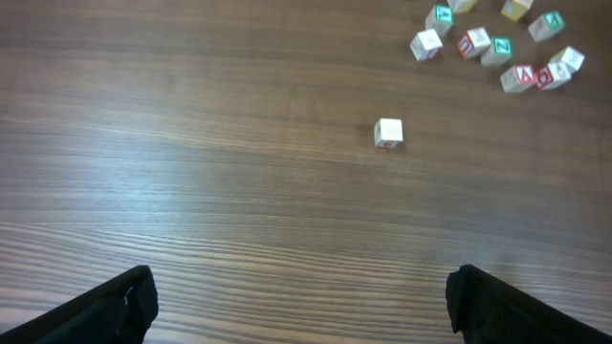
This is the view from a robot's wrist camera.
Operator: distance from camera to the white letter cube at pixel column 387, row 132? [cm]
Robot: 40.9 centimetres
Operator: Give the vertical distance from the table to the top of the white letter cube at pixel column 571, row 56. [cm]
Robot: 3.0 centimetres
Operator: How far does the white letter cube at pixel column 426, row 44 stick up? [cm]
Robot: 3.1 centimetres
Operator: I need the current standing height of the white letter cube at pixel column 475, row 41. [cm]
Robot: 3.0 centimetres
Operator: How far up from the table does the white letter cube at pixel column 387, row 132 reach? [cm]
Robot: 3.1 centimetres
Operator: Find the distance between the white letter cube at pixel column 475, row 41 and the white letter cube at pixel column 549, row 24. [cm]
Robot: 13.7 centimetres
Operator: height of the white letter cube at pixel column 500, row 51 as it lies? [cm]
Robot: 3.0 centimetres
